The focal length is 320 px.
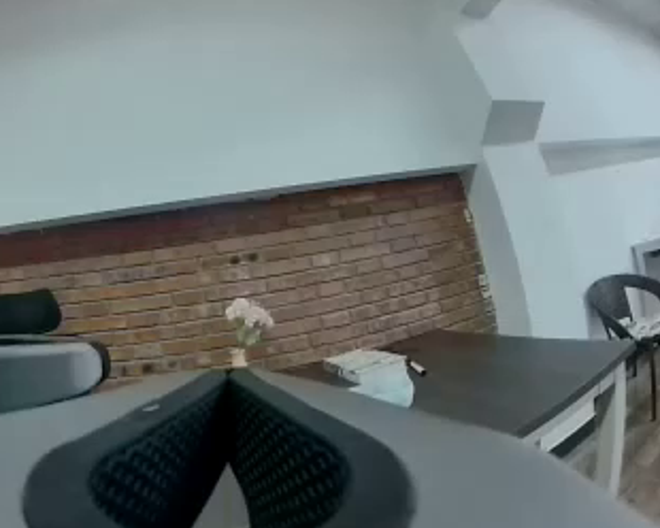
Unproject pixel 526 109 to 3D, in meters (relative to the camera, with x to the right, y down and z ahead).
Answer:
(0.956, -0.666, 1.370)

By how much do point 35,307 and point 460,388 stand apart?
1187 millimetres

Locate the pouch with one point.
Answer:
(384, 386)

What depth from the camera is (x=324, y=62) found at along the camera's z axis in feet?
4.175

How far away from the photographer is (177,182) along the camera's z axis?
102.2 centimetres

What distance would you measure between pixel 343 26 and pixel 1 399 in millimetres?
1756

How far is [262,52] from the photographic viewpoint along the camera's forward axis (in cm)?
118.6

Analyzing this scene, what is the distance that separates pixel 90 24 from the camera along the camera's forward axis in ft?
3.061

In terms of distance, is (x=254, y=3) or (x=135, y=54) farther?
(x=254, y=3)

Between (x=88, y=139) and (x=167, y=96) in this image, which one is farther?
(x=167, y=96)

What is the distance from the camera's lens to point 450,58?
4.441ft

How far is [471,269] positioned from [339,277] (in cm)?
66.1

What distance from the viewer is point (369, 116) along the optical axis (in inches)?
51.35

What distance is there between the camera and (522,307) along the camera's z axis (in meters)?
1.407

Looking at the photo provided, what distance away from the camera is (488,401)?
26.75 inches

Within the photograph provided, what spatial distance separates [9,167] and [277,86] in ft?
3.816

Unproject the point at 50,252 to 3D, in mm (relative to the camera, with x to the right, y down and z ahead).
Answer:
(-1075, -8, 947)
